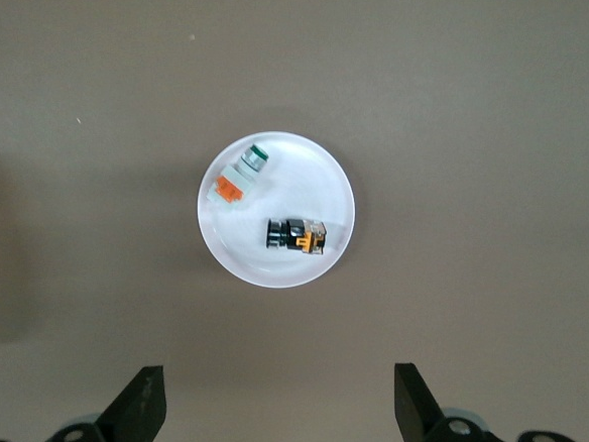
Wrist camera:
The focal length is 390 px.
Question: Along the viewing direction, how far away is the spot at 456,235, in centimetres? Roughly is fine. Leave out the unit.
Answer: 46

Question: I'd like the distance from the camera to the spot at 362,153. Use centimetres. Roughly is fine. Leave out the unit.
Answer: 45

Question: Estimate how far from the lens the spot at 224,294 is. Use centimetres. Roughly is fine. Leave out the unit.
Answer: 50

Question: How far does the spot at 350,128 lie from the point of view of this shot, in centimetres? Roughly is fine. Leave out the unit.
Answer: 45

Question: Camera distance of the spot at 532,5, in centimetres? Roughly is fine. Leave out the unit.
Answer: 41

